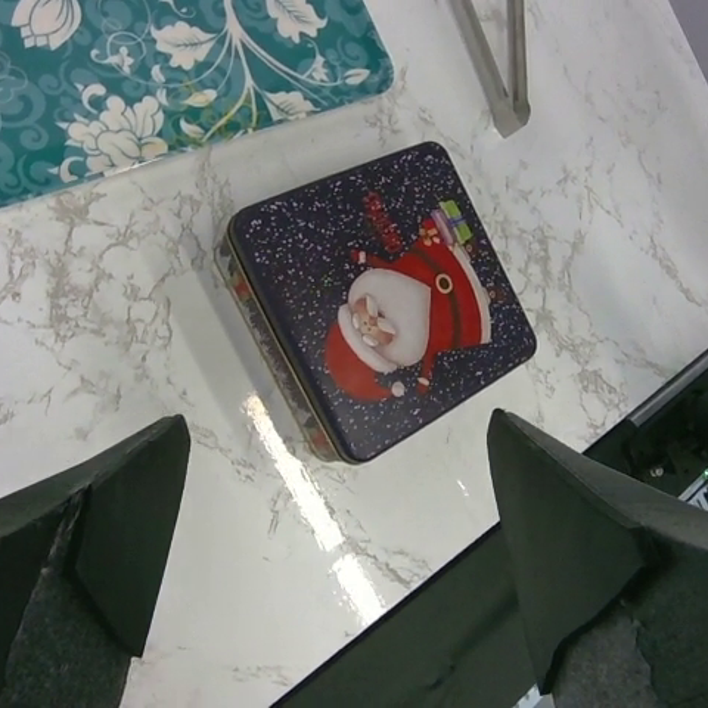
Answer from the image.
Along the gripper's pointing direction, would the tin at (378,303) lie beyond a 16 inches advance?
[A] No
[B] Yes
[A] No
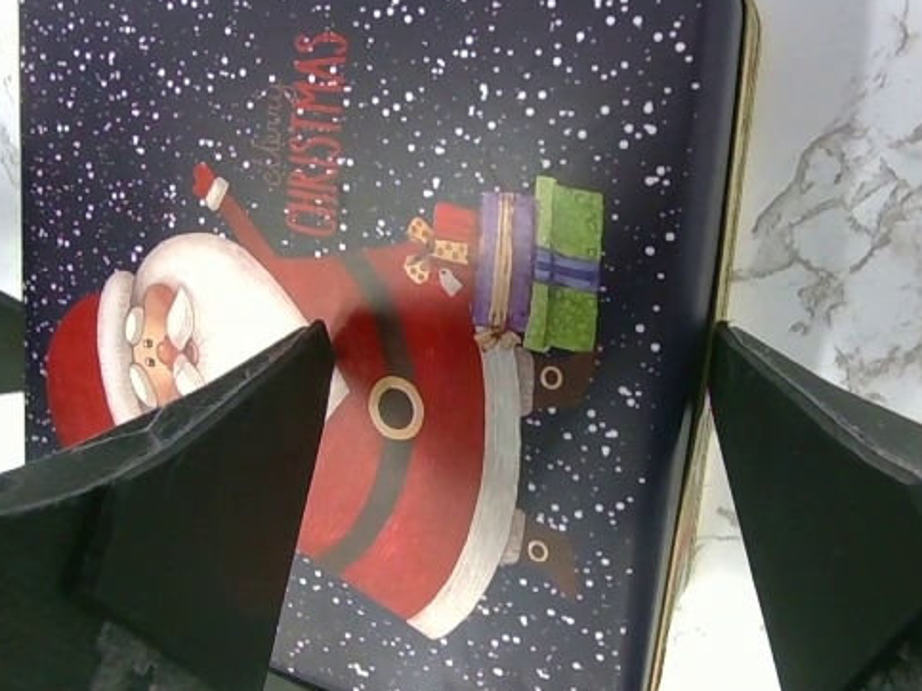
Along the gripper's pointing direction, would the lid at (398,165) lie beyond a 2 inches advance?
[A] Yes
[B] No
[B] No
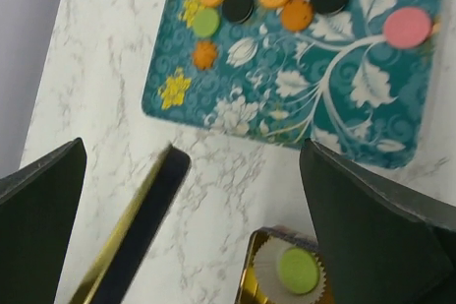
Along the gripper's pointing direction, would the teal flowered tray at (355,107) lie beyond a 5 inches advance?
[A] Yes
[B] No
[A] Yes
